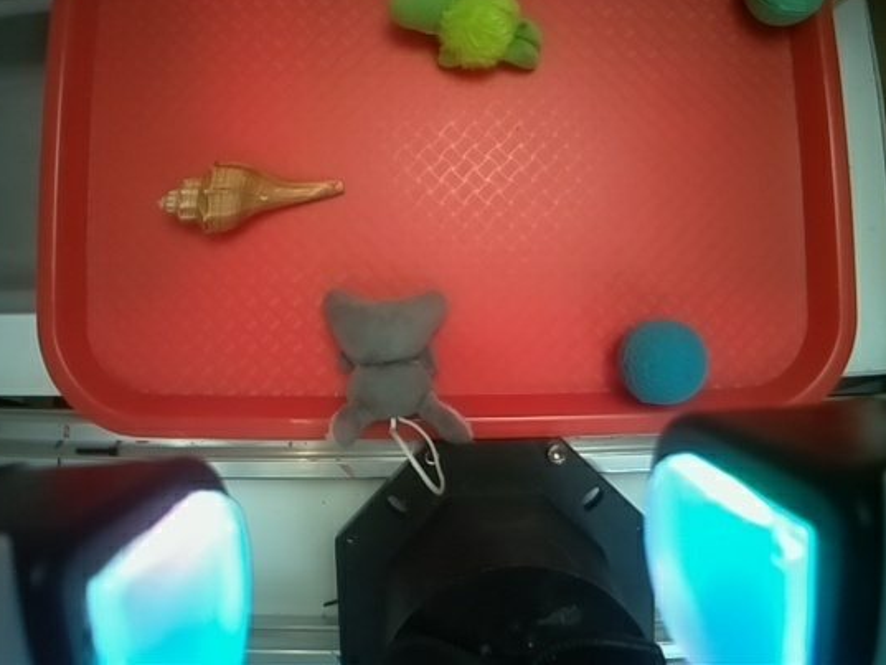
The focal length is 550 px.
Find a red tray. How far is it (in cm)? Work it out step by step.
Pixel: (677, 71)
Endpoints: (43, 156), (845, 156)
Apparent size = 845 - 43 = 802 px
Actual size ≈ 39.3 cm
Depth = focal length × actual size / apparent size = 550 × 39.3 / 802 = 27.0 cm
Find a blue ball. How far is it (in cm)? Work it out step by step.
Pixel: (665, 362)
Endpoints: (619, 362), (708, 362)
Apparent size = 708 - 619 = 89 px
Actual size ≈ 3.9 cm
Depth = focal length × actual size / apparent size = 550 × 3.9 / 89 = 24.1 cm
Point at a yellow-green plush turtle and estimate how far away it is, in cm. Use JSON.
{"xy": [471, 18], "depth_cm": 24.3}
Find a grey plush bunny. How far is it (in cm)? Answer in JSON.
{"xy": [388, 362], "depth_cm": 24.4}
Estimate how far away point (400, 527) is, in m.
0.229
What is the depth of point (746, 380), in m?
0.260
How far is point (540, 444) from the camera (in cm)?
24.2
